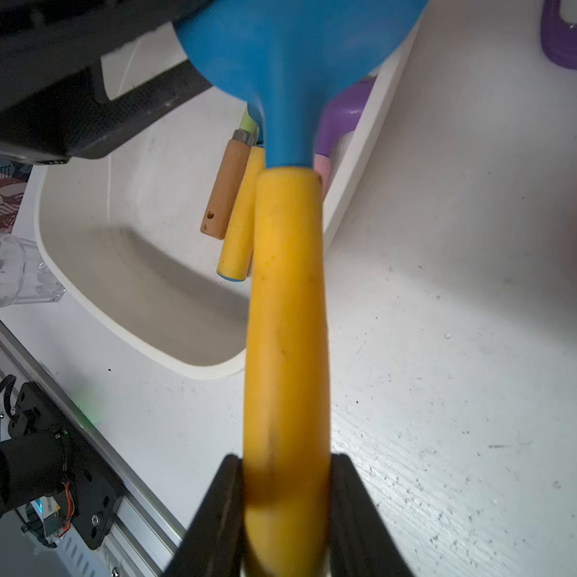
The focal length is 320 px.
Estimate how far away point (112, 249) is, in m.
0.325
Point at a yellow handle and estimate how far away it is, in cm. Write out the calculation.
Location: (286, 407)
Edge pixels: (245, 372), (328, 372)
Size in the image = 328 − 245 = 83 px
True size ≈ 2.0 cm
Distance = focal length × true size / size in the image = 320 × 2.0 / 83 = 7.7 cm
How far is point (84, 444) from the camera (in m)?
0.343
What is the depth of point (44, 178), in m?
0.289
